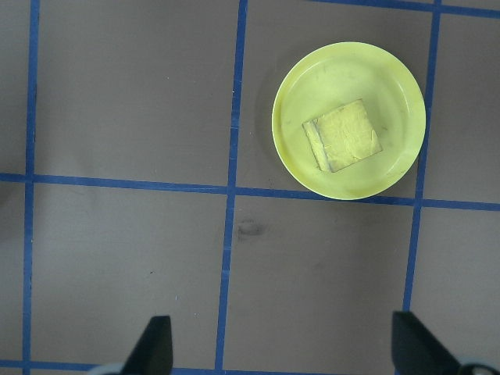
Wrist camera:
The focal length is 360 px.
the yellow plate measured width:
18.6cm
